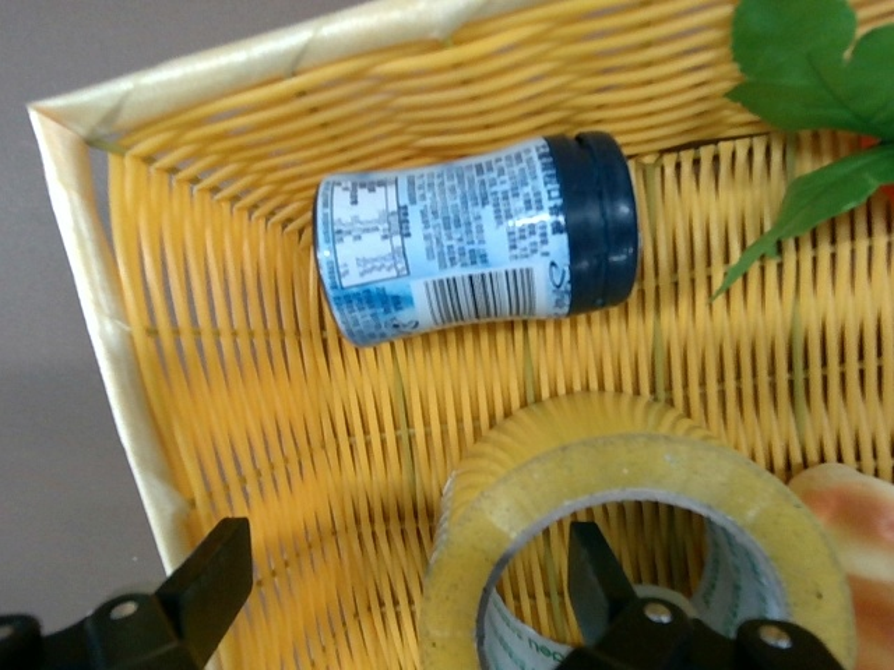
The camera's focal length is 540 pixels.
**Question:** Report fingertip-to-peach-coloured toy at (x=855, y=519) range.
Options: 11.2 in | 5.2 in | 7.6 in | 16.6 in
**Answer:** 5.2 in

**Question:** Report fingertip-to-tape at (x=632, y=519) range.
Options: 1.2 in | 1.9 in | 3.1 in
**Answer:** 3.1 in

